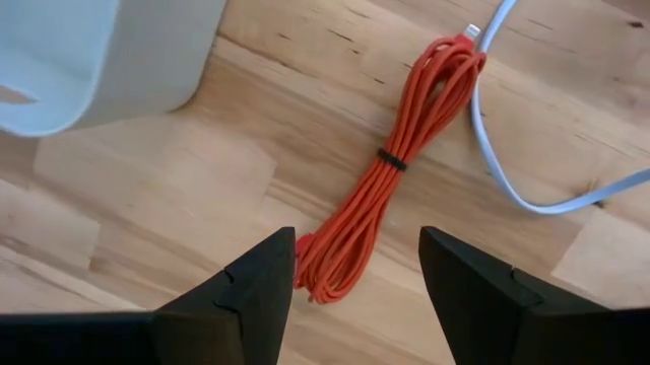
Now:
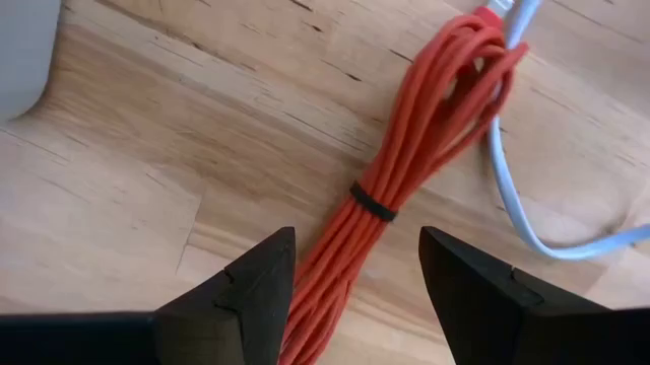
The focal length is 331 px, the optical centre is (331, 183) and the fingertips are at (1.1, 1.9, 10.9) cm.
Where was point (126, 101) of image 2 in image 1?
[239, 99]
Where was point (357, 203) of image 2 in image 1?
[380, 161]
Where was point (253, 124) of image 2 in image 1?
[314, 112]
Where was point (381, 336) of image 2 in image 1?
[399, 275]
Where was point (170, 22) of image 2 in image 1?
[268, 51]
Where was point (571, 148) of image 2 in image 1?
[537, 128]
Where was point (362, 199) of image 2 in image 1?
[384, 156]
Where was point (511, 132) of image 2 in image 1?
[489, 115]
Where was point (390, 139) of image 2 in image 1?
[400, 116]
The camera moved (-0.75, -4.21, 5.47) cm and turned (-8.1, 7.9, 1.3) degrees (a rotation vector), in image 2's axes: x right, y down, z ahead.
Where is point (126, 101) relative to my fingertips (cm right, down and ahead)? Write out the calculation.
In image 1: (239, 99)
Lens distortion: small
Without the rotation = (239, 99) rotated by (8.1, -7.9, -1.3) degrees = (179, 44)
Parallax in y = 44 - 101 = -57 px
Pixels from centre = 44 - 183 = -139 px
Depth = (focal length × move down - pixels from centre × move ahead) / parallax = (331 × (-4.21) - (-139) × 5.47) / (-57) = (-1393.51 - (-760.33)) / (-57) = -633.18 / (-57) = 11.1 cm
Right of the camera = (x - centre x) × depth / focal length = (126 - 331) × 11.1 / 331 = -6.9 cm
Down from the camera = (y - centre y) × depth / focal length = (101 - 183) × 11.1 / 331 = -2.7 cm
Offset = (right, down, depth) - fingertips = (-6.9, -2.7, 11.1) - (1.1, 1.9, 10.9) = (-8.0, -4.6, 0.2) cm
Between the fingers? no
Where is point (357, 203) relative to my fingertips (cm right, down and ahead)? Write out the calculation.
In image 1: (380, 161)
Lens distortion: small
Without the rotation = (380, 161) rotated by (8.1, -7.9, -1.3) degrees = (333, 113)
Parallax in y = 113 - 203 = -90 px
Pixels from centre = 113 - 183 = -70 px
Depth = (focal length × move down - pixels from centre × move ahead) / parallax = (331 × (-4.21) - (-70) × 5.47) / (-90) = (-1393.51 - (-382.9)) / (-90) = -1010.61 / (-90) = 11.2 cm
Right of the camera = (x - centre x) × depth / focal length = (357 - 331) × 11.2 / 331 = 0.9 cm
Down from the camera = (y - centre y) × depth / focal length = (203 - 183) × 11.2 / 331 = 0.7 cm
Offset = (right, down, depth) - fingertips = (0.9, 0.7, 11.2) - (1.1, 1.9, 10.9) = (-0.2, -1.2, 0.3) cm
Between the fingers? maybe
